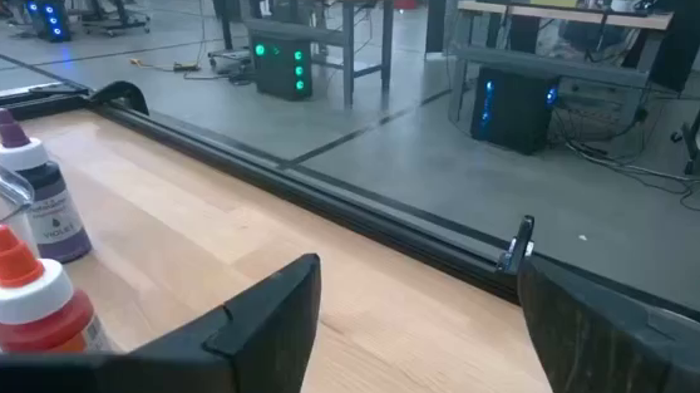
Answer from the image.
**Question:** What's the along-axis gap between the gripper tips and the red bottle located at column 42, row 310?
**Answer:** 1.9 in or so.

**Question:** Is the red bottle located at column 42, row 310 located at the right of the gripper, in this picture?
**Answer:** No.

